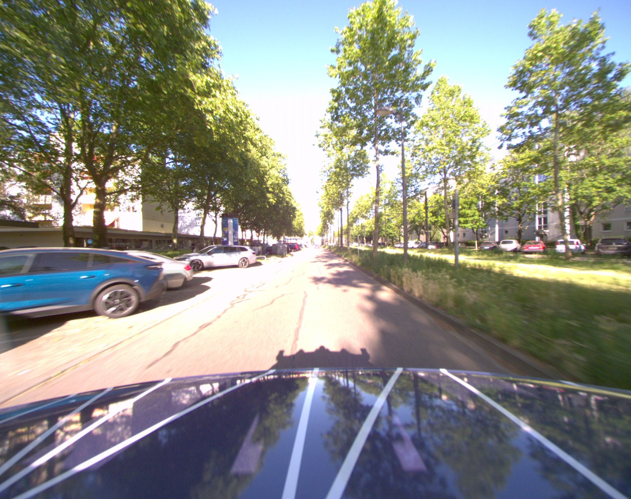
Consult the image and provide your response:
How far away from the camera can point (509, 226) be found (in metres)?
54.0

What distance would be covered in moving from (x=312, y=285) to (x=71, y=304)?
264 inches

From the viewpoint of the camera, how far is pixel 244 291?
8.98m

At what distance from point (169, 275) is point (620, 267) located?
57.7ft

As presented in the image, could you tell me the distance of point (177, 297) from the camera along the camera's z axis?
25.9ft

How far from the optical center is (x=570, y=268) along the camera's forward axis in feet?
38.1

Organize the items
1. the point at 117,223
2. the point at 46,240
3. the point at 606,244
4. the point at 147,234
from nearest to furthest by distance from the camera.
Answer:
the point at 606,244, the point at 46,240, the point at 147,234, the point at 117,223

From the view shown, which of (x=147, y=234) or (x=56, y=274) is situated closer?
(x=56, y=274)

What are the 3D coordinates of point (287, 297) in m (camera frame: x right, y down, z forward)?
(-0.89, 1.49, 7.75)

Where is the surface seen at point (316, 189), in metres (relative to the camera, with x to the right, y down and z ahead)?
(0.11, -6.75, 27.48)

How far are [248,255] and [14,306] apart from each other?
11.5m

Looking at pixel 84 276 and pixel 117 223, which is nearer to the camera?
pixel 84 276

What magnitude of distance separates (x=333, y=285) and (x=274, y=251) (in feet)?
76.6

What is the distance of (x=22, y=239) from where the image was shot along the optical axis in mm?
27551

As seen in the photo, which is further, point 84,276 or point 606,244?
point 606,244

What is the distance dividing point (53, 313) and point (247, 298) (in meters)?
4.15

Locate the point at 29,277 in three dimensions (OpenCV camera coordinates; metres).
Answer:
(-5.12, 0.50, 4.45)

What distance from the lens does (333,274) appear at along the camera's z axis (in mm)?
12702

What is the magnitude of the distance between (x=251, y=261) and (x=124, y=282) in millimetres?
10642

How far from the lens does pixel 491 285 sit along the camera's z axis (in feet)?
20.5

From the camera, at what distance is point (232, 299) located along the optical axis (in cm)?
780

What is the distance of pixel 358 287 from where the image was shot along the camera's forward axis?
29.7 feet

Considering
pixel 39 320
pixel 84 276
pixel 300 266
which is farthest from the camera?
pixel 300 266
